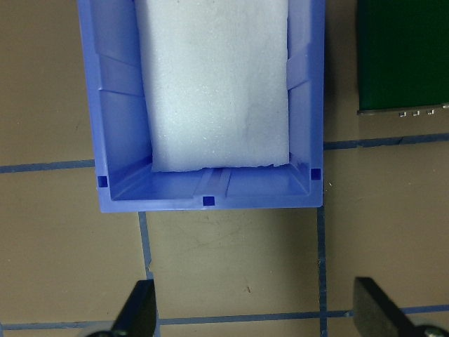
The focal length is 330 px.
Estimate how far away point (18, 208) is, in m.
0.449
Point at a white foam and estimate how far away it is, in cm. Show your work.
Position in the image: (214, 54)
Edges: (144, 85), (285, 85)
Span in the image = 285 − 144 = 141 px
Real span ≈ 16.4 cm
Distance from the camera = focal length × real span ÷ span in the image = 330 × 16.4 ÷ 141 = 38.4 cm
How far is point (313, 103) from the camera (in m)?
0.275
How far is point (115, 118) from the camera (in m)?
0.312
